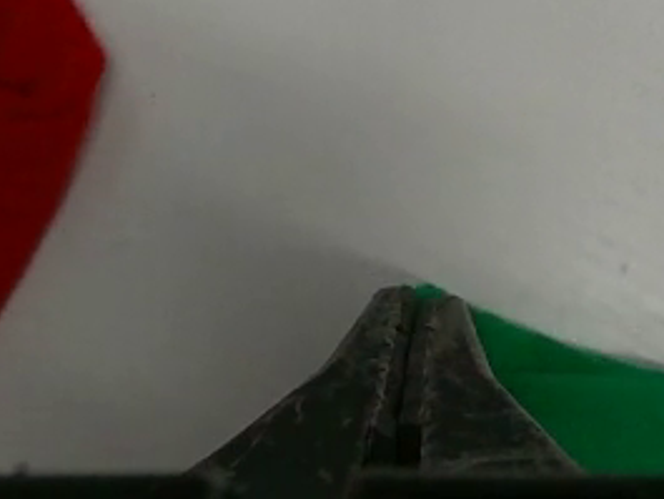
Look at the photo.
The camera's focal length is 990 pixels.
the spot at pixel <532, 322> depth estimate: 16.7 cm
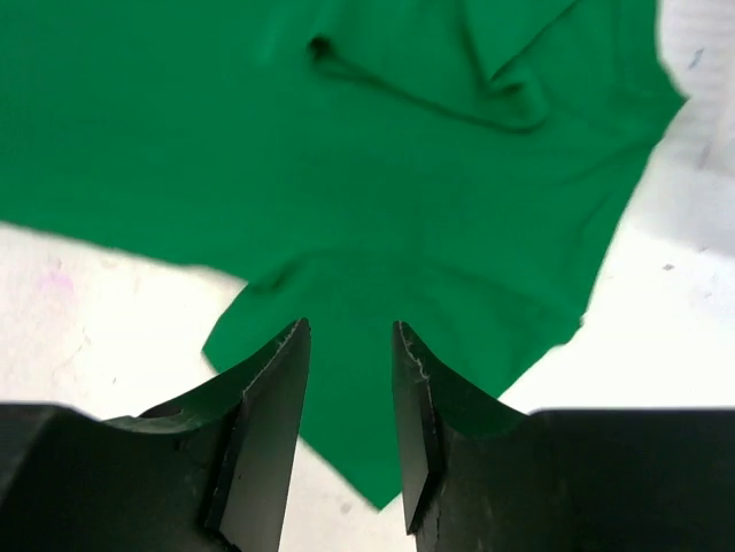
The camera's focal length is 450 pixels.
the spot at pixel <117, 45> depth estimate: 30.5 cm
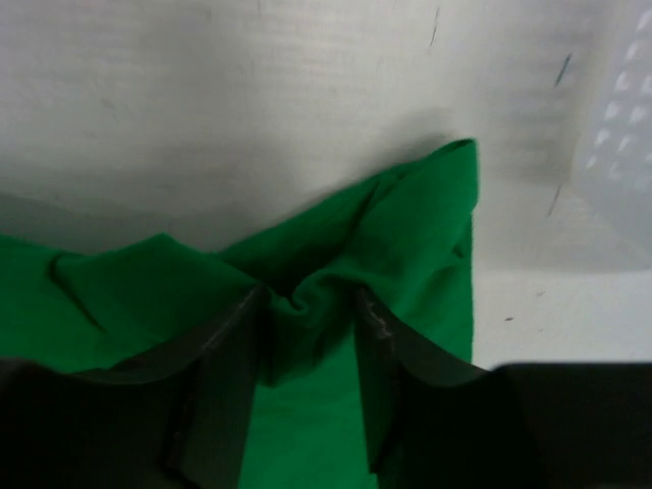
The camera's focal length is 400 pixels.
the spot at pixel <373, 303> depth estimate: 12.8 cm
